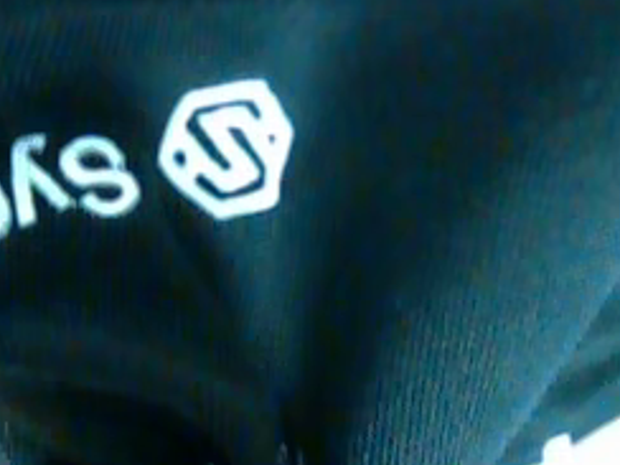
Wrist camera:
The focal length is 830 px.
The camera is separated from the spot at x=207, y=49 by fourteen centimetres.
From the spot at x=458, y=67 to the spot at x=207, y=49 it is five centimetres.
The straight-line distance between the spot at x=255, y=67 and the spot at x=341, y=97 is two centimetres.
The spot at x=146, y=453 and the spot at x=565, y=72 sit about eleven centimetres from each other.
